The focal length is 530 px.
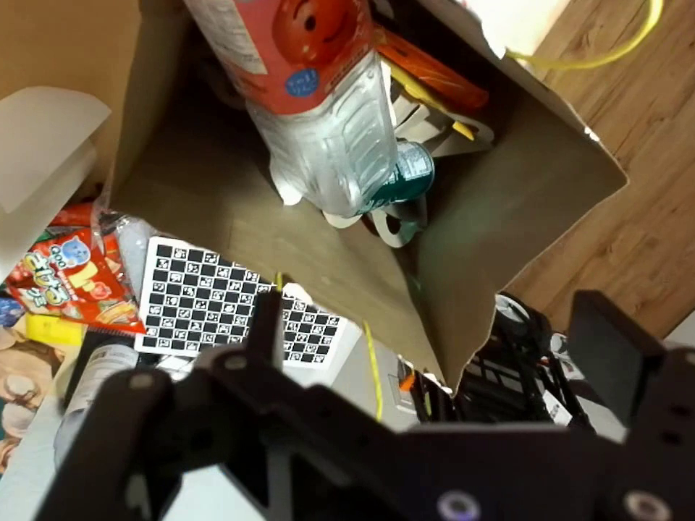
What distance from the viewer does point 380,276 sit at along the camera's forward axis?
44.3cm

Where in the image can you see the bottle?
(313, 94)

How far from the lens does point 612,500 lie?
7.3 cm

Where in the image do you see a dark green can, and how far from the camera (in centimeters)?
[404, 176], 49.0 centimeters

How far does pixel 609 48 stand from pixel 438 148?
3.981 ft

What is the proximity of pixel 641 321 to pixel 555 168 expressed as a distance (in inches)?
74.24

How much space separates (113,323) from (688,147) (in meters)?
1.693

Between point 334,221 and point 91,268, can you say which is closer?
point 334,221

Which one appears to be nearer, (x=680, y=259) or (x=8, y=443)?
(x=8, y=443)

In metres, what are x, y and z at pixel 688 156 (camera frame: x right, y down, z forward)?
(1.038, -0.317, 1.658)

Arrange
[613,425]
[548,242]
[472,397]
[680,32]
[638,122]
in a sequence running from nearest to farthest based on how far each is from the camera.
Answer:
[548,242] < [472,397] < [680,32] < [638,122] < [613,425]

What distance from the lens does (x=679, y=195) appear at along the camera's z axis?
1725mm

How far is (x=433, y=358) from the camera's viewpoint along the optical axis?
15.39 inches

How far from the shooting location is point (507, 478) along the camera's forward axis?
86 millimetres

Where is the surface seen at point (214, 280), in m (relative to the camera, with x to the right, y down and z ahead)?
(-0.182, 0.027, 0.720)

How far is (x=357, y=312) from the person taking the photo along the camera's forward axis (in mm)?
361

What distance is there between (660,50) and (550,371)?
0.956 metres

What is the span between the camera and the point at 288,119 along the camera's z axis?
35.3 cm

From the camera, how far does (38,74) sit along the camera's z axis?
0.602m
